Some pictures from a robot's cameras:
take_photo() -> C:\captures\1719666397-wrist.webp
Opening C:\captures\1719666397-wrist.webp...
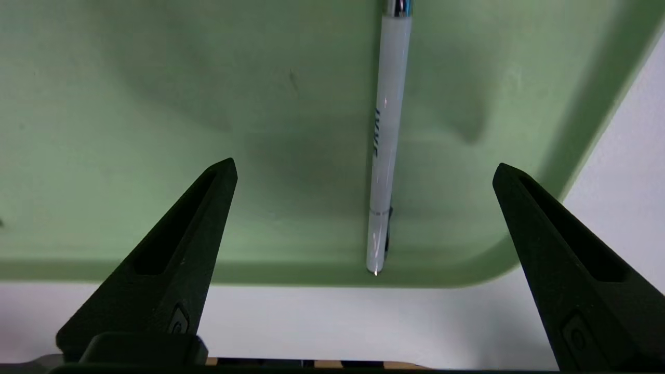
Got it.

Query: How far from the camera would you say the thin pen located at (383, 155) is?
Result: 14.0 centimetres.
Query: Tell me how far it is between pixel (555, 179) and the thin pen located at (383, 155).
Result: 7.6 centimetres.
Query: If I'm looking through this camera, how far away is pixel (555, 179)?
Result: 14.4 centimetres.
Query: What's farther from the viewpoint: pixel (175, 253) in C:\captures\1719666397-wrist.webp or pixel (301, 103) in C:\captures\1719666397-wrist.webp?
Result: Pixel (301, 103) in C:\captures\1719666397-wrist.webp.
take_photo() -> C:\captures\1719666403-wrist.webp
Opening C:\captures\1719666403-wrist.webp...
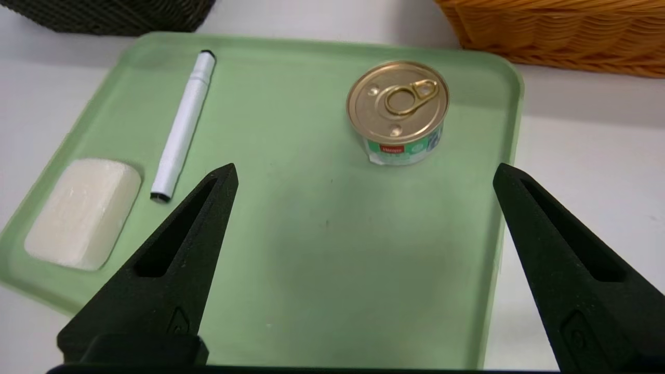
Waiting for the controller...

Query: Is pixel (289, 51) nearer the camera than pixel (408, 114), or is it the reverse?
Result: Pixel (408, 114).
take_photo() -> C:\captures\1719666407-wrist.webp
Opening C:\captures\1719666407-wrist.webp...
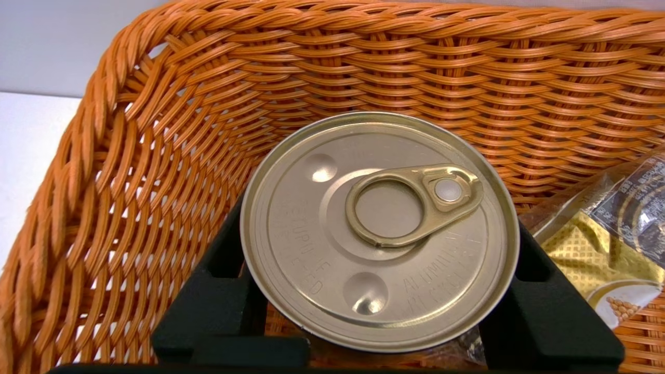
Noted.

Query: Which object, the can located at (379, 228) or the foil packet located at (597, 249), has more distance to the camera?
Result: The foil packet.
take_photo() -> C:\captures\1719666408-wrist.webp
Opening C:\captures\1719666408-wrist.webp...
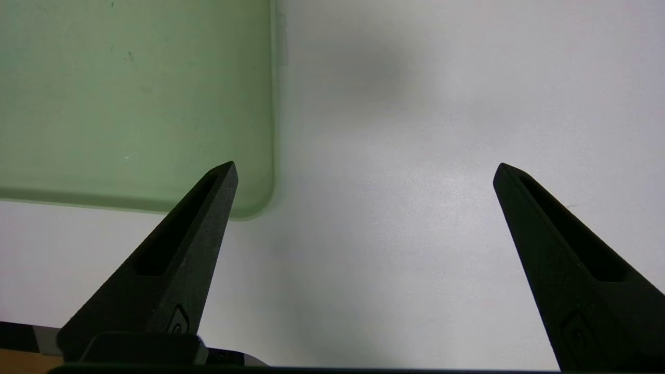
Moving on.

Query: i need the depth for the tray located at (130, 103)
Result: 24.7 centimetres.
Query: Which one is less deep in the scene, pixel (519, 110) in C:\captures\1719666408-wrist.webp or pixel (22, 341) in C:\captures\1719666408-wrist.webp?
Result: Pixel (519, 110) in C:\captures\1719666408-wrist.webp.
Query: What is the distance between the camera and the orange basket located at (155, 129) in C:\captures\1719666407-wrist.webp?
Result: 14.3 centimetres.
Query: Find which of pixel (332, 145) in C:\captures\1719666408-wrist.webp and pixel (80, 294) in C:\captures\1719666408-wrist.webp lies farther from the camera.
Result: Pixel (80, 294) in C:\captures\1719666408-wrist.webp.
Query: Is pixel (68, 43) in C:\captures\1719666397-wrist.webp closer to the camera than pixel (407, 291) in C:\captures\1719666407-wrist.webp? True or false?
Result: False.
